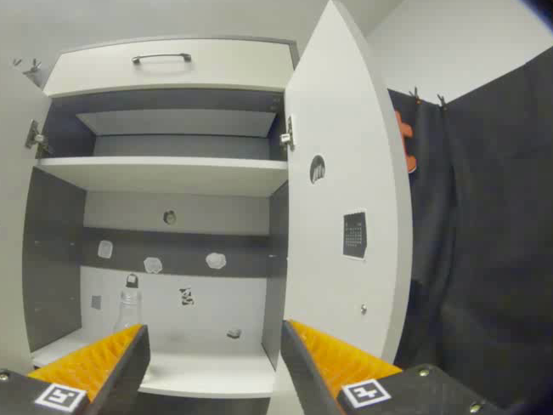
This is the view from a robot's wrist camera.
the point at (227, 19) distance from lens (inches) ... 51
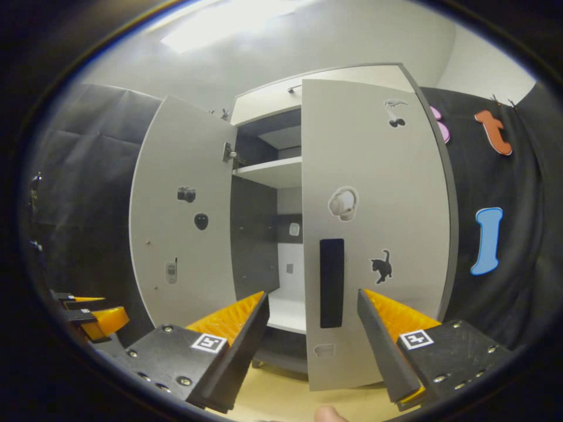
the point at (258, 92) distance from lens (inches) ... 18
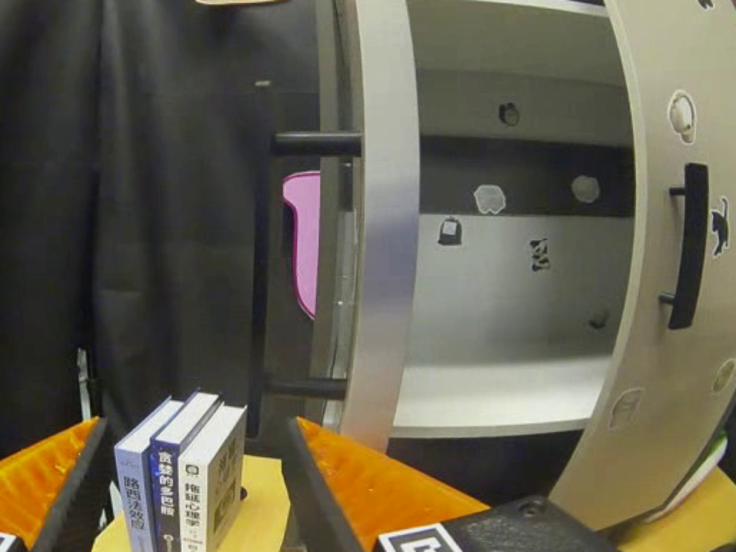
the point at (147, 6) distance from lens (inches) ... 24
